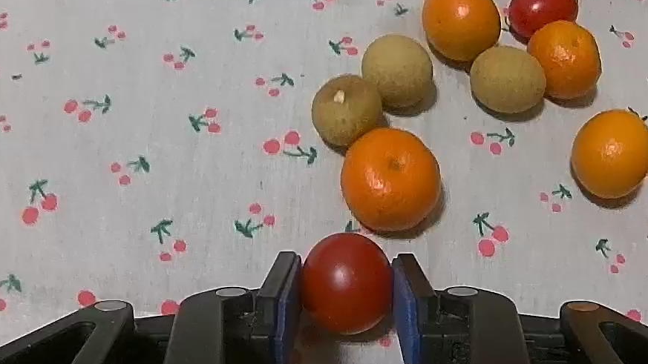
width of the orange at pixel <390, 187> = 0.03 m
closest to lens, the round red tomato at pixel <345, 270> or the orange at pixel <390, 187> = the round red tomato
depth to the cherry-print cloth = 0.20 m
